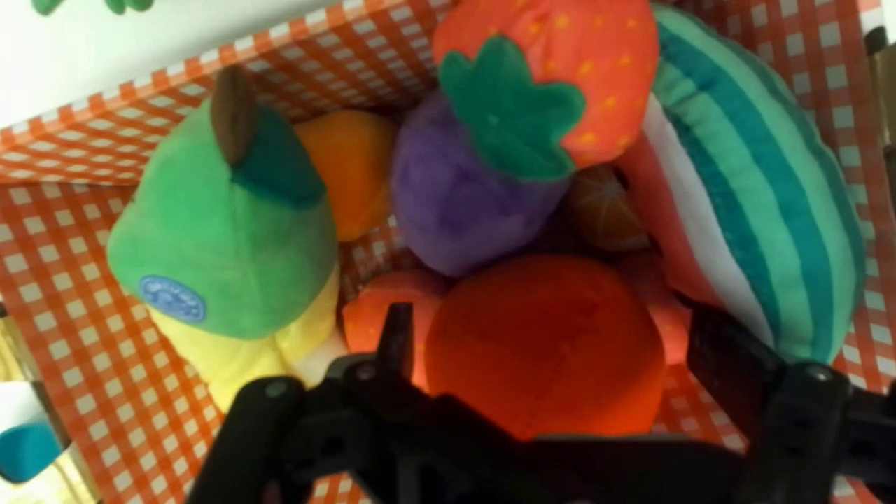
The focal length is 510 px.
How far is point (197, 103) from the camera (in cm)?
15.1
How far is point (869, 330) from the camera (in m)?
0.139
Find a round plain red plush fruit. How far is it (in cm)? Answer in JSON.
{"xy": [547, 353], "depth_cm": 14.2}
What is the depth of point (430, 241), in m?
0.164
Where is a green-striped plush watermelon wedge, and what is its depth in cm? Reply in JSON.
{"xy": [777, 189], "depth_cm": 12.0}
